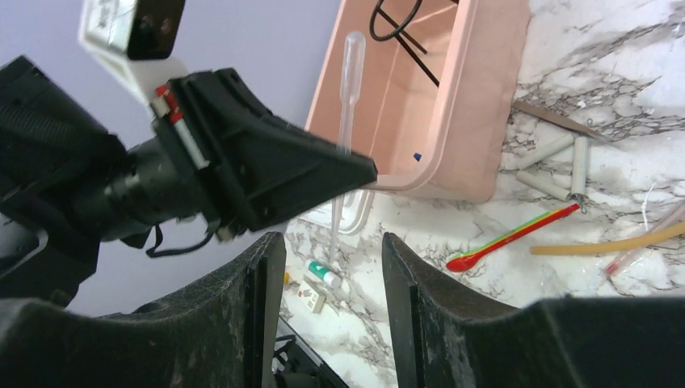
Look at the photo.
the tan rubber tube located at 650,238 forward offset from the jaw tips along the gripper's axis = 6.2 centimeters
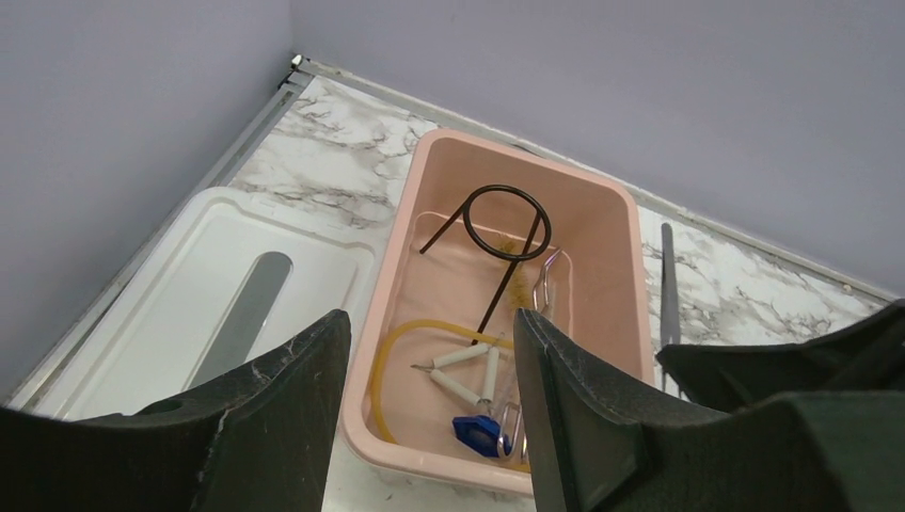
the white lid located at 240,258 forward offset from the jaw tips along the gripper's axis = 21.0 centimeters
